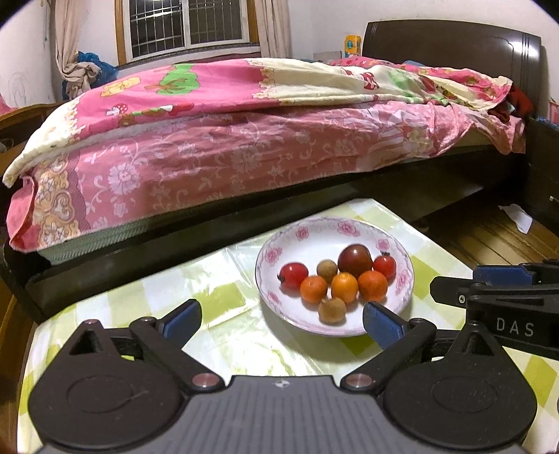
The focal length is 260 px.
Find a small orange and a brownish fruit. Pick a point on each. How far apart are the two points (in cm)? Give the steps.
Small orange: pixel (344, 283), depth: about 26.5 cm
Brownish fruit: pixel (354, 261), depth: about 28.4 cm
Offset in the image plane: about 2.7 cm
Depth offset = 28.4 - 26.5 = 1.9 cm
Total distance = sqrt(offset in the image plane^2 + depth offset^2) = sqrt(2.7^2 + 1.9^2) = 3.3 cm
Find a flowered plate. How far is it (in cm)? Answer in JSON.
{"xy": [307, 241], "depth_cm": 35.3}
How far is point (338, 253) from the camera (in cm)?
34.1
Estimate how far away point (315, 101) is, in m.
0.37
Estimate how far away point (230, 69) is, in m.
0.36
